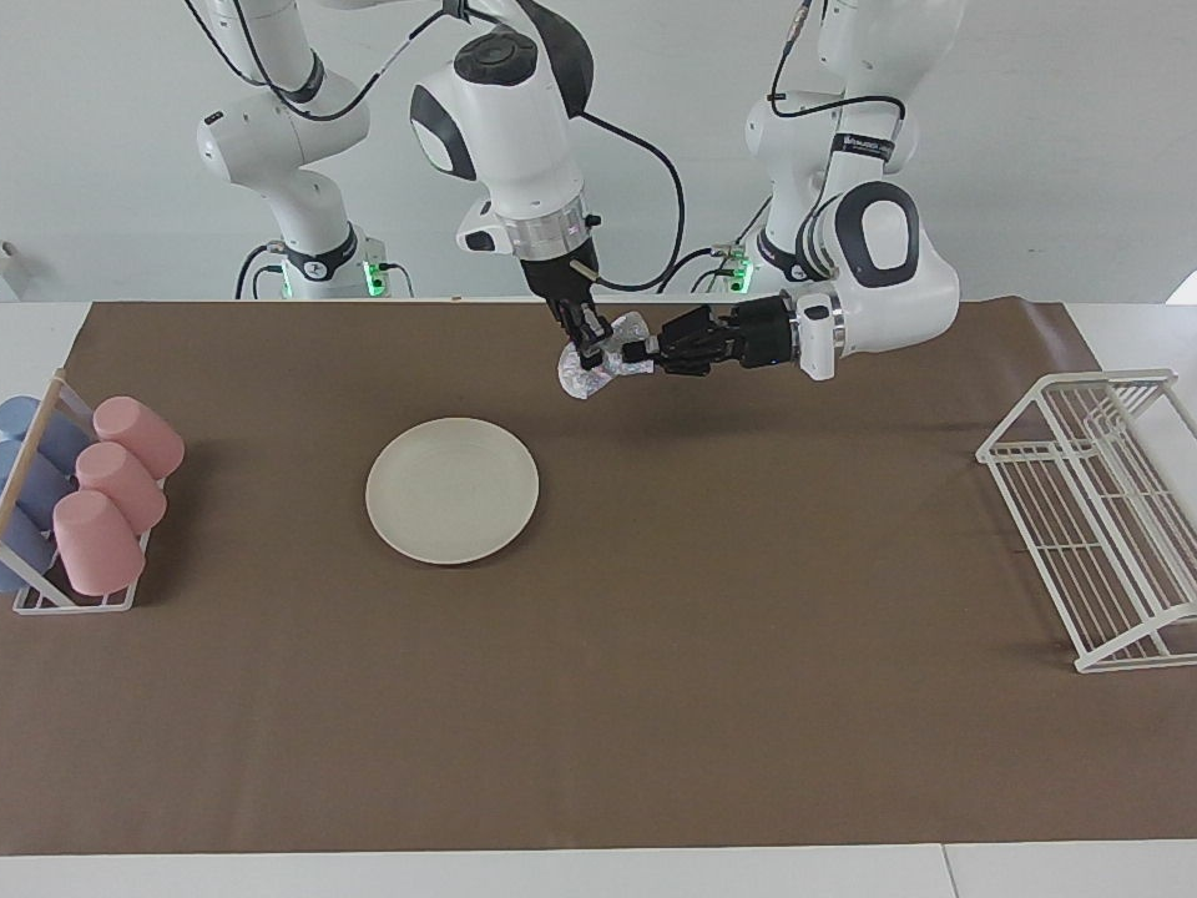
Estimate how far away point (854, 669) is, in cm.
90.0
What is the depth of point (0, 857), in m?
0.771
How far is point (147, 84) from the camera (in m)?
1.556
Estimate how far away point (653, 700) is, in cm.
87.7
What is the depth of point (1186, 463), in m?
1.093
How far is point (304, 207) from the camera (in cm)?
119.0
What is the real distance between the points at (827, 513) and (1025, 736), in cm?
33.2
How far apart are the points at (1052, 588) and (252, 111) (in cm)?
122.9
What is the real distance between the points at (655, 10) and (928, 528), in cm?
110.7
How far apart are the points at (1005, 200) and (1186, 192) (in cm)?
44.8
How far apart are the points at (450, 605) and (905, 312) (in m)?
0.612
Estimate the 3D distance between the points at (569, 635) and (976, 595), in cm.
51.4
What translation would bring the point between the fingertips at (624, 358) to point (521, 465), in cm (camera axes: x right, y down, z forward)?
-12.3, 12.3, 19.1
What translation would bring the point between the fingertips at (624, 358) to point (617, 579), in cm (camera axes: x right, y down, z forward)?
0.2, 26.5, 11.4
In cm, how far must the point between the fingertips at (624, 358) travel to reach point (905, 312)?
29.5
